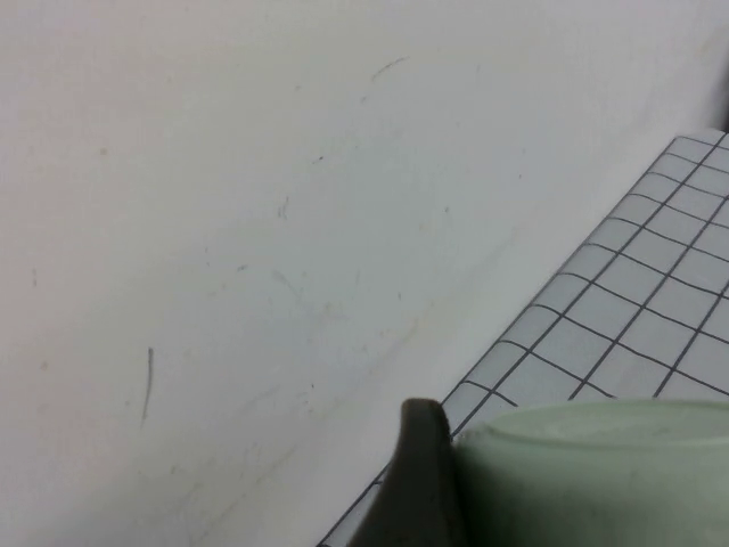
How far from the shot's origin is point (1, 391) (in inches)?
7.30

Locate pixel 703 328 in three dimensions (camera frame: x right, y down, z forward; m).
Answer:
(0.248, 0.036, 0.515)

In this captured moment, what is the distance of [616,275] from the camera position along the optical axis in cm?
56.3

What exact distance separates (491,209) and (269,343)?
0.169 m

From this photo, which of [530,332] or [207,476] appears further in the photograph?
[530,332]

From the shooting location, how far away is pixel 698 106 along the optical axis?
67.4cm

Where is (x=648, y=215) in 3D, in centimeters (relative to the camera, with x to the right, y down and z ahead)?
(25.6, -5.9, 63.4)

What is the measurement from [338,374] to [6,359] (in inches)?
6.34

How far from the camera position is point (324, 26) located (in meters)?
0.225

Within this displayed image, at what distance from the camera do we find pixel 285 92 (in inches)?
8.77

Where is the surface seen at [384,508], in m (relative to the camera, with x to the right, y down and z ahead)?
(0.002, 0.027, 0.082)

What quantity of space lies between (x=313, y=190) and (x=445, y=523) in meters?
0.186

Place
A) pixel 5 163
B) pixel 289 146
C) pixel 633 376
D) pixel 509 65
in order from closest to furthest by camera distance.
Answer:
1. pixel 5 163
2. pixel 289 146
3. pixel 509 65
4. pixel 633 376

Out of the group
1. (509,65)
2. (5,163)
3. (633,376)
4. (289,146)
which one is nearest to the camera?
(5,163)

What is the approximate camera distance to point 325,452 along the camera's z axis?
13.39 inches

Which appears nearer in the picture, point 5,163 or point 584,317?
point 5,163

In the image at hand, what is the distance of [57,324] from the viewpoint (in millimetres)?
191

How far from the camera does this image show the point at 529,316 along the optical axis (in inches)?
20.23

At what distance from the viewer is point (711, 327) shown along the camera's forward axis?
517mm

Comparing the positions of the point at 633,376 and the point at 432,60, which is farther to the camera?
the point at 633,376

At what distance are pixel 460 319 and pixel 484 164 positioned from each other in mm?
103

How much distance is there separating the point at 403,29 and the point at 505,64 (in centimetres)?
8.8

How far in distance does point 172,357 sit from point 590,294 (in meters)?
0.396
